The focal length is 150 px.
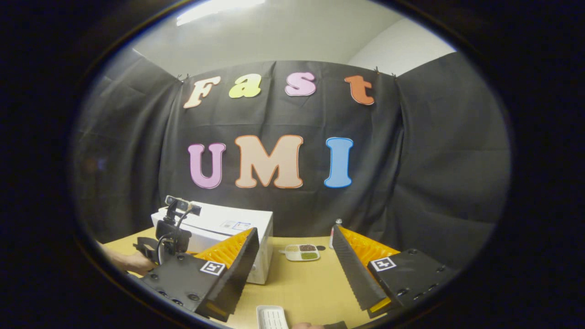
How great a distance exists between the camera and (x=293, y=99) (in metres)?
0.770

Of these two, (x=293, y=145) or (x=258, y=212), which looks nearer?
(x=258, y=212)

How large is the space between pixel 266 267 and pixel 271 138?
68.9 cm

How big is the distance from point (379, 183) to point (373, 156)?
0.199m

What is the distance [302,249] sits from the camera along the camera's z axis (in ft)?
2.087

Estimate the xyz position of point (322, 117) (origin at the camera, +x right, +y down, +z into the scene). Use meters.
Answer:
(0.172, -0.316, 0.769)

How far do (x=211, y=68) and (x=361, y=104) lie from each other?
1276 millimetres

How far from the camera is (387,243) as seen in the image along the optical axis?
2.325 ft

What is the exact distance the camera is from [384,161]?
75.9cm

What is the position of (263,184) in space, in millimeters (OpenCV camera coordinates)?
(-151, 104, 774)

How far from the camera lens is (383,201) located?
0.781m

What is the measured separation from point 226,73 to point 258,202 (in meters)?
1.025

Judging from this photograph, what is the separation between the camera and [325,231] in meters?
0.790

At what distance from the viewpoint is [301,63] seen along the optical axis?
0.774m

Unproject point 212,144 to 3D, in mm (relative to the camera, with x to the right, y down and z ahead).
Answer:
(-471, -152, 767)

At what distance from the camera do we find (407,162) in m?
0.673

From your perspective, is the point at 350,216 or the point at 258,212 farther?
the point at 350,216

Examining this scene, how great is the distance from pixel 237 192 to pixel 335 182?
0.545 m

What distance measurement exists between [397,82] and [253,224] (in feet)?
4.335

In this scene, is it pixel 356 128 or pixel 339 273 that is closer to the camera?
pixel 339 273

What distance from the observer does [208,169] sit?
769mm
